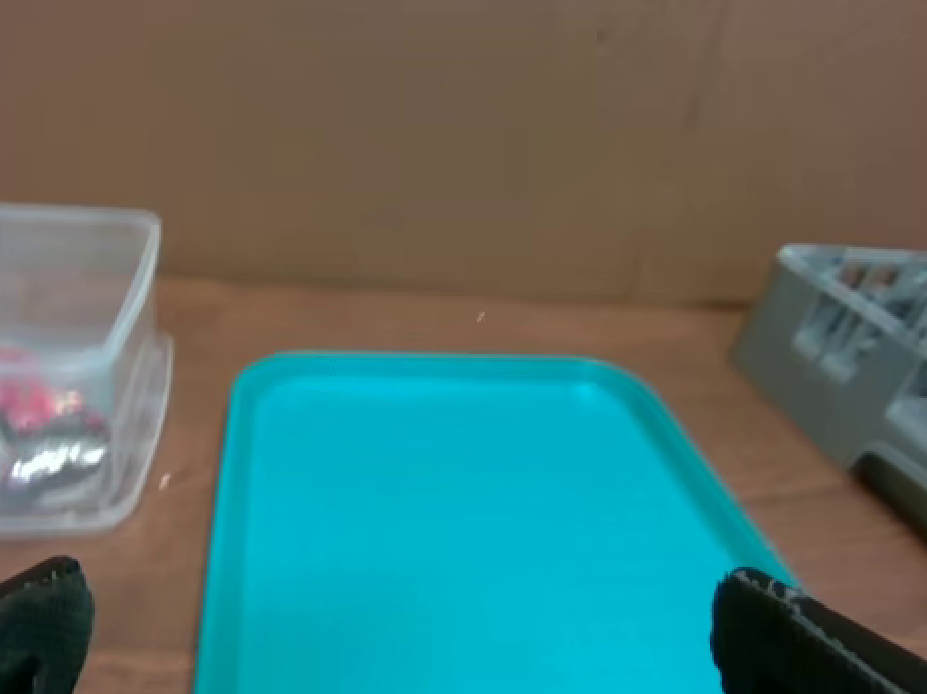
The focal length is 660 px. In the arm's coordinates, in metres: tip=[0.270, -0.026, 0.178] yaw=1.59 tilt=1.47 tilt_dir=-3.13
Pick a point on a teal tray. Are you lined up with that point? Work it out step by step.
Teal tray: pixel (481, 532)
Where the gripper would land if it went straight down: below the picture
Offset right in the picture ≈ 0.066 m
Offset up in the picture ≈ 0.204 m
Picture right, in the arm's axes = (cos(yaw), sin(yaw)) = (cos(1.59), sin(1.59)) = (-0.019, 1.000)
Picture up, in the arm's axes = (-sin(yaw), cos(yaw)) = (-1.000, -0.019)
Move = offset right * picture right + offset up * picture up = 0.066 * (-0.019, 1.000) + 0.204 * (-1.000, -0.019) = (-0.205, 0.062) m
New position = tip + move = (0.270, -0.026) + (-0.205, 0.062) = (0.065, 0.036) m
Distance to move = sqrt((-0.205)^2 + 0.062^2) = 0.214 m
Lined up (within 0.02 m)? 0.214 >= 0.02, so no
